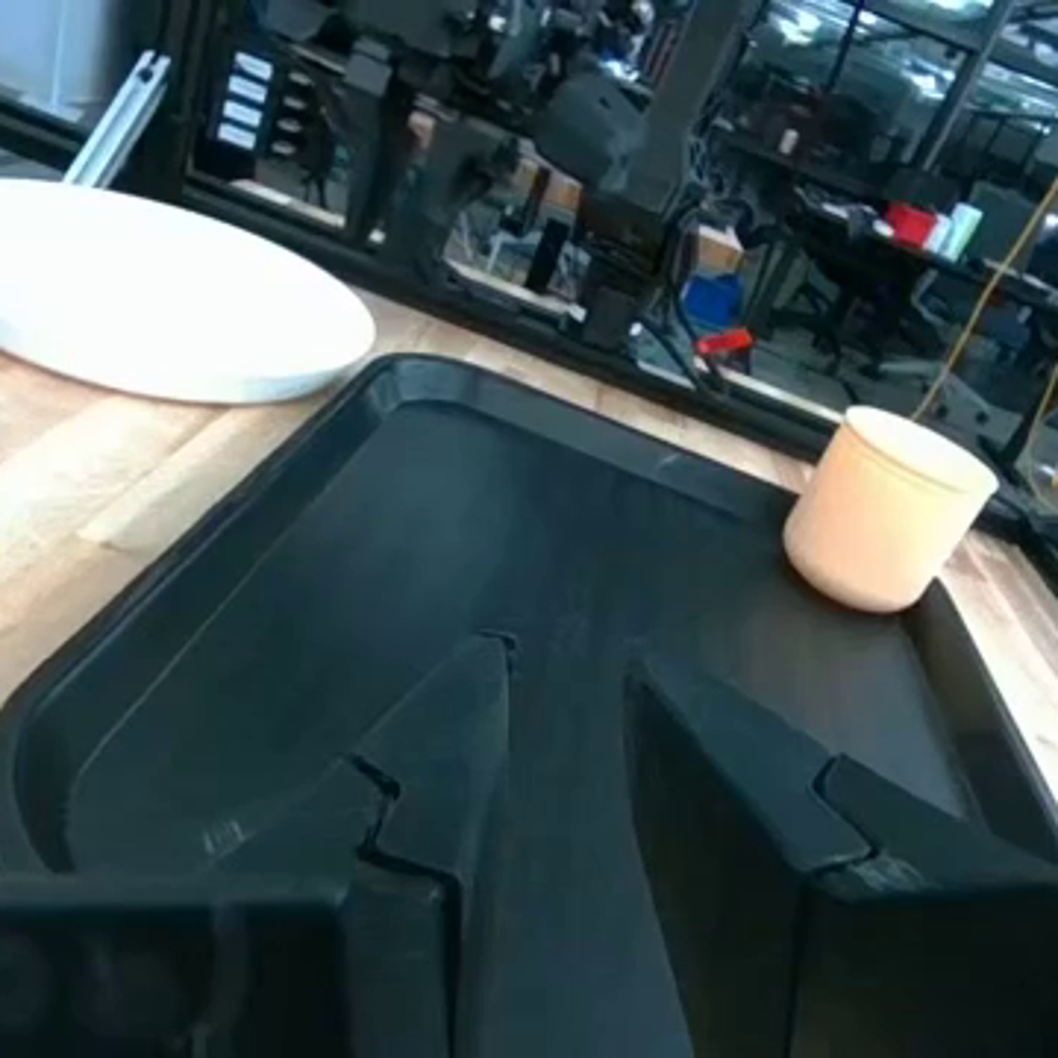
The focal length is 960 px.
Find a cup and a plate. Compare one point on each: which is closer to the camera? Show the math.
Cup: at (894, 498), depth ~ 49.4 cm
Plate: at (136, 295), depth ~ 56.2 cm
Comparison: 49.4 < 56.2
Answer: cup
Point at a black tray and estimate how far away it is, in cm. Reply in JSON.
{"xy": [462, 512], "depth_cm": 46.4}
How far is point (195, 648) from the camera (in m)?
0.321
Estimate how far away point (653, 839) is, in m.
0.092
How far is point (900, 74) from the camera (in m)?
3.002
